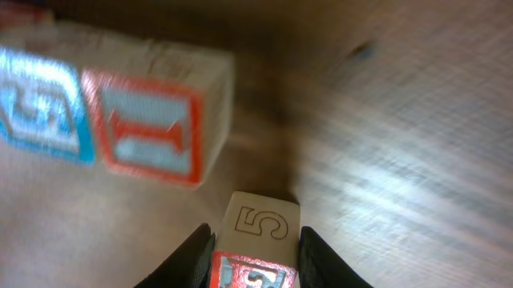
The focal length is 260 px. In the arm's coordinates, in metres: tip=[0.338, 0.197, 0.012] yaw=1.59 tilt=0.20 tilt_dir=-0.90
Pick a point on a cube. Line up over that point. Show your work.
Cube: pixel (157, 84)
Where the gripper would land: (253, 238)
Error right in the picture ≈ -0.021 m
Error up in the picture ≈ 0.060 m
Picture right, in the arm's axes = (cos(yaw), sin(yaw)) = (cos(1.59), sin(1.59)) = (-0.019, 1.000)
Picture up, in the arm's axes = (-sin(yaw), cos(yaw)) = (-1.000, -0.019)
Move = error right × picture right + error up × picture up = -0.021 × (-0.019, 1.000) + 0.060 × (-1.000, -0.019) = (-0.060, -0.022) m
New position = tip + move = (0.338, 0.197) + (-0.060, -0.022) = (0.278, 0.175) m
Length of the move = √((-0.060)² + (-0.022)²) = 0.064 m
Lined up before the move (within 0.02 m)? 0.064 ≥ 0.02, so no
